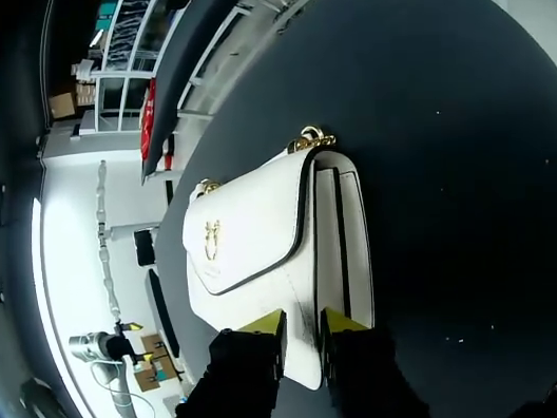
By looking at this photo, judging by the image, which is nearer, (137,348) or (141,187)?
(137,348)

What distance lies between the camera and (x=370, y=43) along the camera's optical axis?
0.386 feet

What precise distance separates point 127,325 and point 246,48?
2.269 meters

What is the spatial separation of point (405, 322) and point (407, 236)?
0.055 m

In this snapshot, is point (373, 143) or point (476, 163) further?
point (373, 143)

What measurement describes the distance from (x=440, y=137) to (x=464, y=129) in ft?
0.052

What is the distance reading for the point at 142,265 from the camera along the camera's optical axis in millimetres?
1664

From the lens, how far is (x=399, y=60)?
10.5cm

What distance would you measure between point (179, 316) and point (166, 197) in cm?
317.7

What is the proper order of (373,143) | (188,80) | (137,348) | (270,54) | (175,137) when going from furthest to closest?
(175,137)
(137,348)
(188,80)
(270,54)
(373,143)

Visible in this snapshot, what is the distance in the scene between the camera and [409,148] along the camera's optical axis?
0.108 m

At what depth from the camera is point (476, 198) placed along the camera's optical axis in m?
0.080

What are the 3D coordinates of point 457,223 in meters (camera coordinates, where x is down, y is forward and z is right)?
(0.006, 0.088, 0.092)

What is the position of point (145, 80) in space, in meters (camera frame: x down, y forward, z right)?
(-2.143, 2.753, -2.254)

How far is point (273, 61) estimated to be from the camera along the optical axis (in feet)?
0.661

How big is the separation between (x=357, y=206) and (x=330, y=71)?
111 mm

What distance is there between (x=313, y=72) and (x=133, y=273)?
3.237m

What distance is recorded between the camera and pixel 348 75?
13.6 centimetres

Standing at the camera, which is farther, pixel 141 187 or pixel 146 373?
pixel 141 187

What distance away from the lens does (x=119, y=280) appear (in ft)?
7.630

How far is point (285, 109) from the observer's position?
0.189m

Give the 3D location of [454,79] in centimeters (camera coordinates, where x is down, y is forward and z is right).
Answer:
(-7.7, 8.0, 9.5)

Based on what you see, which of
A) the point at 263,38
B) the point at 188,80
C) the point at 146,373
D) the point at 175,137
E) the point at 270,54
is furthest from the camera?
the point at 175,137
